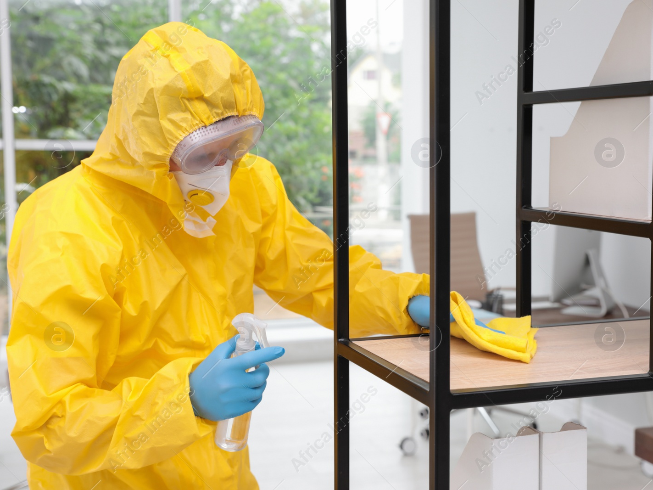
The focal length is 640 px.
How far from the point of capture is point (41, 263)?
1037 mm

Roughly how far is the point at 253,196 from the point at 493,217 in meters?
2.96

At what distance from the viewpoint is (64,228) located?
3.57 feet

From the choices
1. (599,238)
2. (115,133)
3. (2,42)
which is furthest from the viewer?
(2,42)

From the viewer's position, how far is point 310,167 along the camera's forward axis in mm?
4478

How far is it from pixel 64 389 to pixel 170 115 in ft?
1.55

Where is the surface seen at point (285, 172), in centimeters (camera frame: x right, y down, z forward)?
(-29, -50, 445)

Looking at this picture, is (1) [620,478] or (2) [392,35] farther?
(2) [392,35]

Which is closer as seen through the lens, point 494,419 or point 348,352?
point 348,352

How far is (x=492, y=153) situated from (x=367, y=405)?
1.74 meters

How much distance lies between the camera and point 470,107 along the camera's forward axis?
393cm

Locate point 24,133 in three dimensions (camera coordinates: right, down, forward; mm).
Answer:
(-1818, -670, 3844)

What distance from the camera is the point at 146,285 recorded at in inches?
45.2

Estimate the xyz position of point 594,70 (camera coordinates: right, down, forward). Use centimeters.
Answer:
(144, -94, 340)

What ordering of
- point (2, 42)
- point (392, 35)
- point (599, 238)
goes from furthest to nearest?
point (392, 35) → point (2, 42) → point (599, 238)

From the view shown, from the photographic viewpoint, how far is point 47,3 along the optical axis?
385 cm

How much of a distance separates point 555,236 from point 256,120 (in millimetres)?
2141

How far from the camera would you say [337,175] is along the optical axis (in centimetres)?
95

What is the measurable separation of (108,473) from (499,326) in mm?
740

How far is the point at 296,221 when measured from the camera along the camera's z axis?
1413mm

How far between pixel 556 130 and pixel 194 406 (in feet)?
10.3

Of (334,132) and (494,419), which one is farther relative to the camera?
(494,419)

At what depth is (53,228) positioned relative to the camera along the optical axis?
1.09 meters
